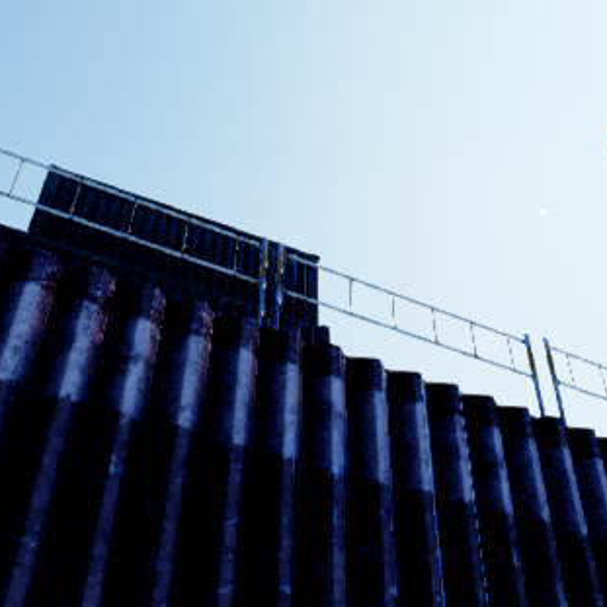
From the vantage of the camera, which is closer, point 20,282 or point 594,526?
point 20,282

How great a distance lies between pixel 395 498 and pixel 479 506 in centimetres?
104

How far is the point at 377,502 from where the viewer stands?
19.5 feet

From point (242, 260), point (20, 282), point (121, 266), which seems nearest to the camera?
point (20, 282)

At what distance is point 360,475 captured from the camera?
608 cm

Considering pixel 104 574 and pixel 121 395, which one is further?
pixel 121 395

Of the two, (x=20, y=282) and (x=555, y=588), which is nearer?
(x=20, y=282)

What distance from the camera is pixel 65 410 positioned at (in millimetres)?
4683

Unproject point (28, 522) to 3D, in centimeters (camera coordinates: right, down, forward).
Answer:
(-193, 151, 423)

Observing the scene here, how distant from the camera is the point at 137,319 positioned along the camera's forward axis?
537 cm

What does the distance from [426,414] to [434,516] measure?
1057 mm

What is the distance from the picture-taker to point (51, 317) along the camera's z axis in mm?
5078

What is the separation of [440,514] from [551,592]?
4.16 ft

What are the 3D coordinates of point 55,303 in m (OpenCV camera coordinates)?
(-2.16, 0.00, 5.15)

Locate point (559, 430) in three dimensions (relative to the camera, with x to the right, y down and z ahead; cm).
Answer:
(278, 138, 770)

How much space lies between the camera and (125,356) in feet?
17.0

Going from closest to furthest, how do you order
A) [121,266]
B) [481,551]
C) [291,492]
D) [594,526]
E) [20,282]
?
[20,282]
[291,492]
[481,551]
[594,526]
[121,266]

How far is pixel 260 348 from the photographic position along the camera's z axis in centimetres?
612

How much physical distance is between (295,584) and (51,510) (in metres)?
2.06

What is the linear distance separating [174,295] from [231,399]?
488 cm

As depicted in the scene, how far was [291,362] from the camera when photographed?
19.9 ft

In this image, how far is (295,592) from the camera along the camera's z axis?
5.23 m

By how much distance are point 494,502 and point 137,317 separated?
4028 millimetres
